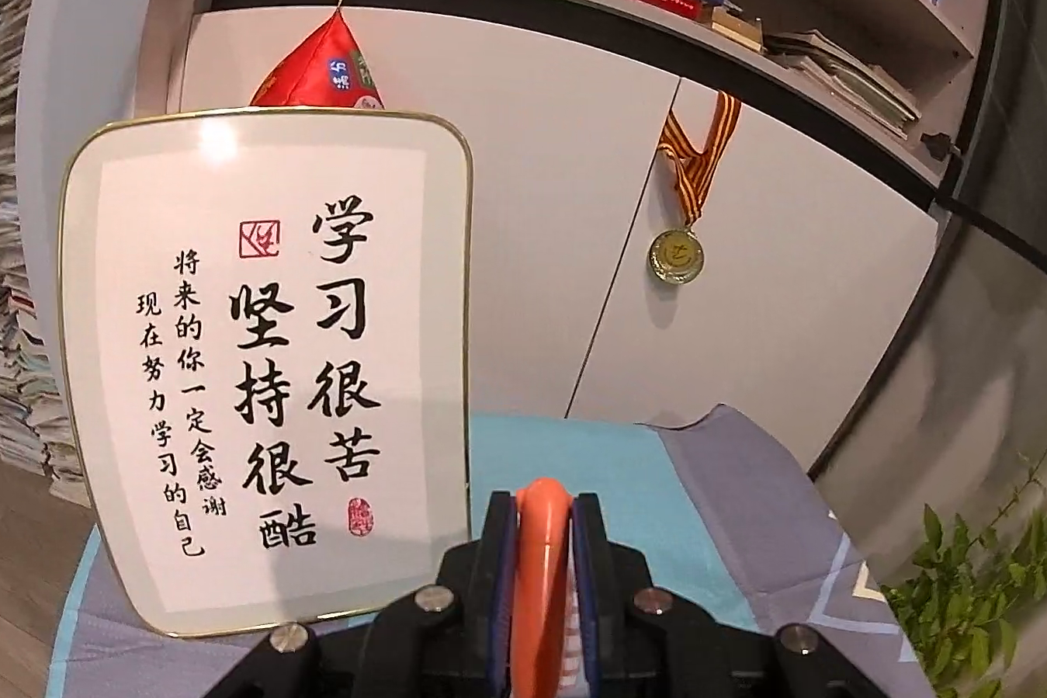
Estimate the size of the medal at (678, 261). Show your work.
Actual span: about 6.4 cm
Endpoints: (663, 231), (689, 282)
Span in the image = sqrt((689 - 663)^2 + (282 - 231)^2) = 57 px
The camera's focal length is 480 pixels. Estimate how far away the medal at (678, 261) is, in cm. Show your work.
Depth = focal length * actual span / span in the image = 480 * 6.4 / 57 = 53.9 cm
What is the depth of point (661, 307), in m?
0.569
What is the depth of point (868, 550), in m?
0.734
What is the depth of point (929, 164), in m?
0.530
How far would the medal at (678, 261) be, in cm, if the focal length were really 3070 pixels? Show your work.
Depth = focal length * actual span / span in the image = 3070 * 6.4 / 57 = 344.7 cm
